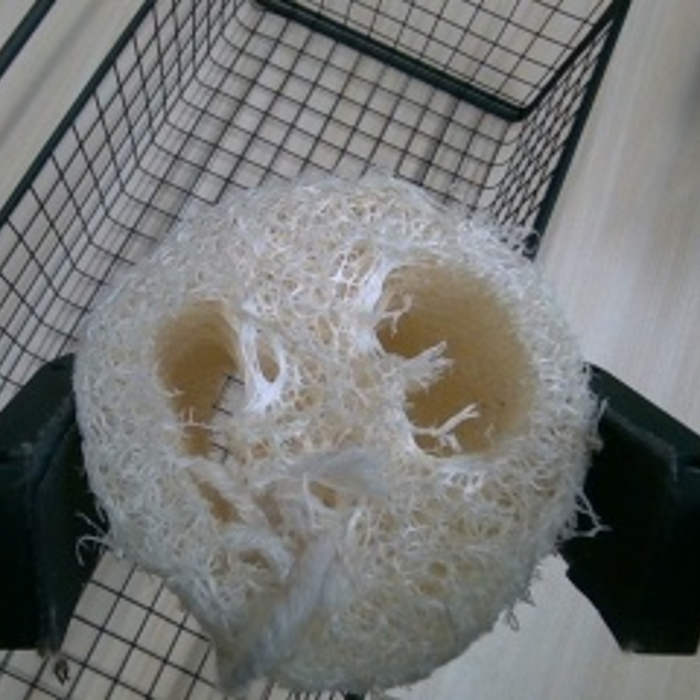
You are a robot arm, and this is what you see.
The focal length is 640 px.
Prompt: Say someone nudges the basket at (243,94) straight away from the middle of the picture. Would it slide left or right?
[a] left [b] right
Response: a

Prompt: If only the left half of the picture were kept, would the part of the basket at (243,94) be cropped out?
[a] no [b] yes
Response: a

